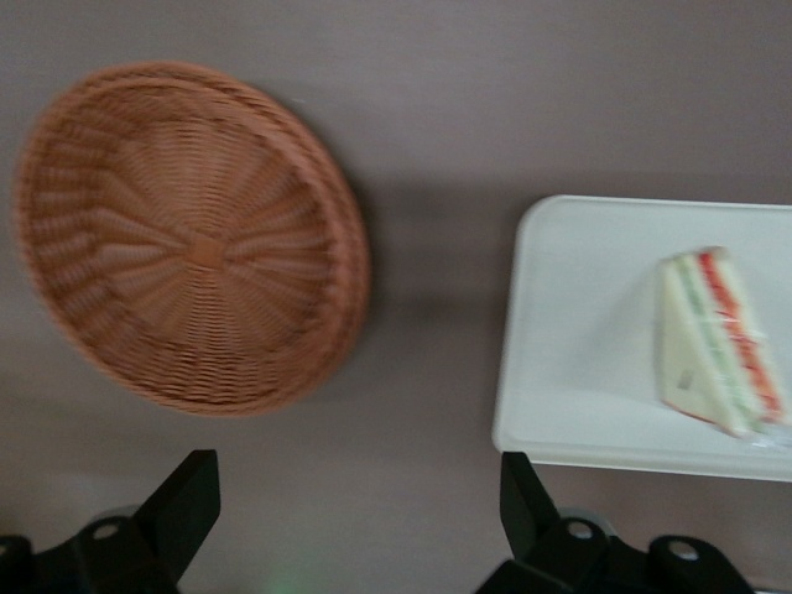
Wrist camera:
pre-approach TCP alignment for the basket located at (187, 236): left by 173 millimetres; up by 67 millimetres
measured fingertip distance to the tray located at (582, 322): 323 millimetres
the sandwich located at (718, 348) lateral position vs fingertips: right by 257 millimetres
